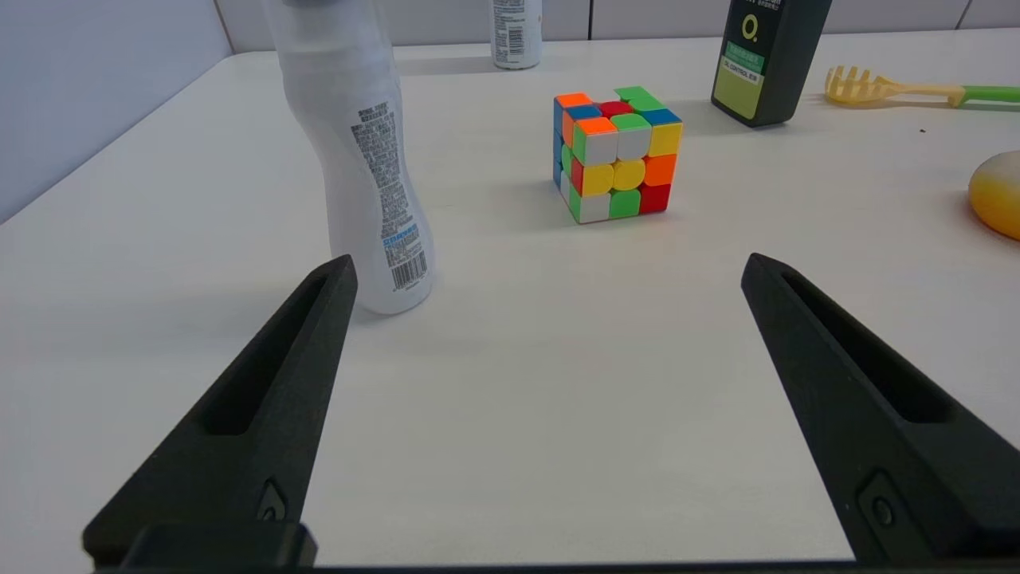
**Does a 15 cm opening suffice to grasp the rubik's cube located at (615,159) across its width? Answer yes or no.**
yes

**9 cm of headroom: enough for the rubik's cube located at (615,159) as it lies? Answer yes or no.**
yes

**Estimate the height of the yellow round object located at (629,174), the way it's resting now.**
3.6 cm

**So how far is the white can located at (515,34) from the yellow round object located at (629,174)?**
27.3 cm

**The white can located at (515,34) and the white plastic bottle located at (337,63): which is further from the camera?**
the white can

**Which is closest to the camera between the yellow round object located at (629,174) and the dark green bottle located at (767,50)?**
the yellow round object

